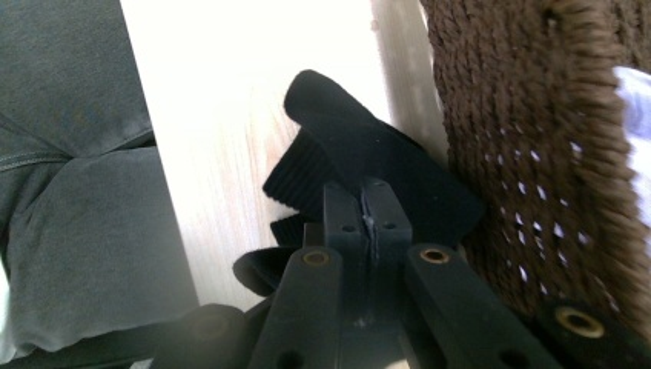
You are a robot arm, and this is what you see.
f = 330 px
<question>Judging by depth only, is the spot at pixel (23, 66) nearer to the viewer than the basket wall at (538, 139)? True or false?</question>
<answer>False</answer>
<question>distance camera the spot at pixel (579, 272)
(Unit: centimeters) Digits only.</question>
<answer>10</answer>
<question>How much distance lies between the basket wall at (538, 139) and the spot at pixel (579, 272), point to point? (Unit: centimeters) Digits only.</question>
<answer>4</answer>
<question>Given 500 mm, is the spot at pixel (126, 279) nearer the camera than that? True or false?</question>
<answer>True</answer>
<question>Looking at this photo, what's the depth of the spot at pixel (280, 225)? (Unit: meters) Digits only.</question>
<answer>0.20</answer>
